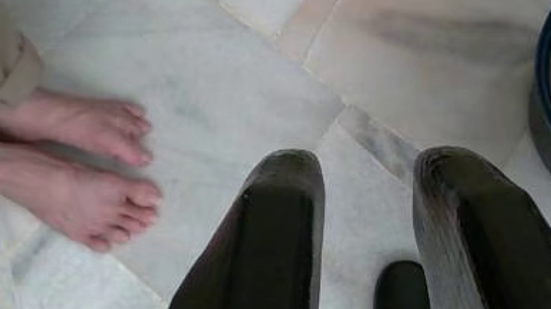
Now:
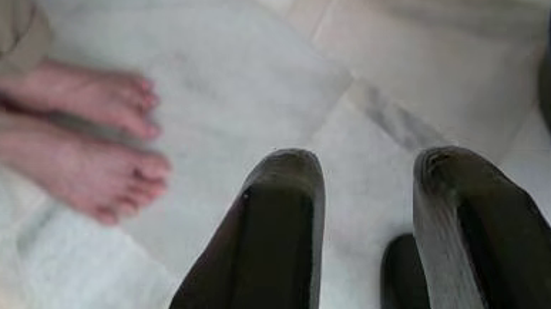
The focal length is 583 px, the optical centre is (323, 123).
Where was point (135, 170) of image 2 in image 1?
[127, 197]
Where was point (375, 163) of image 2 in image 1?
[366, 189]
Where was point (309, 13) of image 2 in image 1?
[300, 38]
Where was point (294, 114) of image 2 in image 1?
[285, 140]
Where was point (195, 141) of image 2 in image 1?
[187, 168]
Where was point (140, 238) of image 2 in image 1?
[132, 265]
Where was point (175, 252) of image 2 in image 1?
[168, 279]
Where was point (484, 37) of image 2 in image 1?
[476, 61]
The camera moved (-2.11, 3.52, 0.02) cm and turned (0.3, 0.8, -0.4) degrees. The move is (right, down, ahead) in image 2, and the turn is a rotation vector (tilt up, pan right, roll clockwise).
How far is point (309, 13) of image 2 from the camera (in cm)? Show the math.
Match in image 1: (300, 38)
Lens distortion: small
Without the rotation = (300, 38) rotated by (-0.3, -0.8, 0.4) degrees = (292, 41)
Parallax in y = 41 - 13 = 28 px
Pixels from centre = 41 - 123 = -82 px
Depth = (focal length · move down - pixels from centre · move ahead) / parallax = (583 · 3.52 - (-82) · 0.02) / 28 = (2052.16 - (-1.64)) / 28 = 2053.8 / 28 = 73.4 cm
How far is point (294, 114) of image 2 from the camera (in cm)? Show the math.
Match in image 1: (285, 140)
Lens distortion: small
Without the rotation = (285, 140) rotated by (-0.3, -0.8, 0.4) degrees = (277, 143)
Parallax in y = 143 - 114 = 29 px
Pixels from centre = 143 - 123 = 20 px
Depth = (focal length · move down - pixels from centre · move ahead) / parallax = (583 · 3.52 - 20 · 0.02) / 29 = (2052.16 - 0.4) / 29 = 2051.76 / 29 = 70.8 cm
